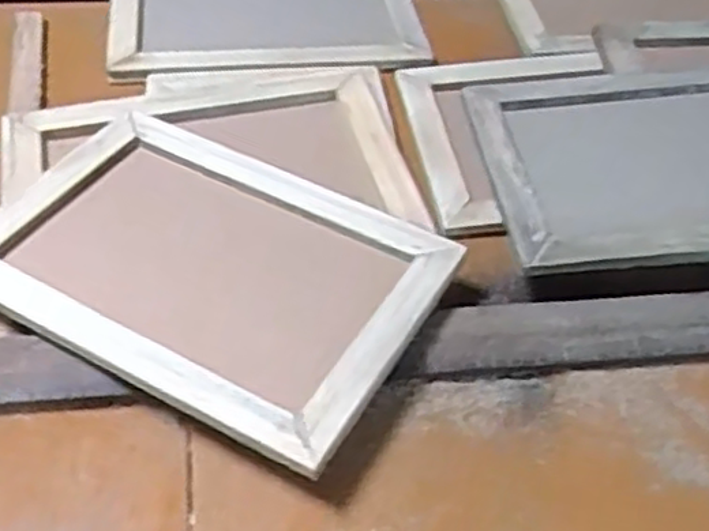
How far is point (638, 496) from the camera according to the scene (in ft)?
1.712

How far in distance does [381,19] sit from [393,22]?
0.56 inches

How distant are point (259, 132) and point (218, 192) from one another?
87mm

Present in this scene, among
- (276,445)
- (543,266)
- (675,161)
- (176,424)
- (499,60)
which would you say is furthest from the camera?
(499,60)

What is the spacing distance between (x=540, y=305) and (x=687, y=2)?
1.781 feet

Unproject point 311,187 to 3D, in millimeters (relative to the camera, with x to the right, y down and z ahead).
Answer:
(-31, -57, 638)

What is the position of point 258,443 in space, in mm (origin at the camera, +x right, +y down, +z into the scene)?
(-54, 100, 491)

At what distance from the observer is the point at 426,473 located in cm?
52.5

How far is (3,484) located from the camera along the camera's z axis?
1.650ft

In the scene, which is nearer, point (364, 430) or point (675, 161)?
point (364, 430)

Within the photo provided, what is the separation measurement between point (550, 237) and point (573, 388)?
108mm

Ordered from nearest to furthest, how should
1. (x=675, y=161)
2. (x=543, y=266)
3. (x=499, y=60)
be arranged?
1. (x=543, y=266)
2. (x=675, y=161)
3. (x=499, y=60)

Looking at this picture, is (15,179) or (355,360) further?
(15,179)

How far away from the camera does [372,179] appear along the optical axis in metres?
0.665

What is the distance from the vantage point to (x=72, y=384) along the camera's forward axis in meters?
0.541

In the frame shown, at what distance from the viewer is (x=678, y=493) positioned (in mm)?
524

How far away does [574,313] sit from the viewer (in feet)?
1.961

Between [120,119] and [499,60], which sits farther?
[499,60]

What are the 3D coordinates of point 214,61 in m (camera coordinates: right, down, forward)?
(-0.124, -0.181, 0.777)

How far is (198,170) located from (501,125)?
24.3 centimetres

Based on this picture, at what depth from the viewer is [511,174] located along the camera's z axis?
0.654 meters

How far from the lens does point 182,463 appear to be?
52.4cm

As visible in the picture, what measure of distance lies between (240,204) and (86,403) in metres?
0.185
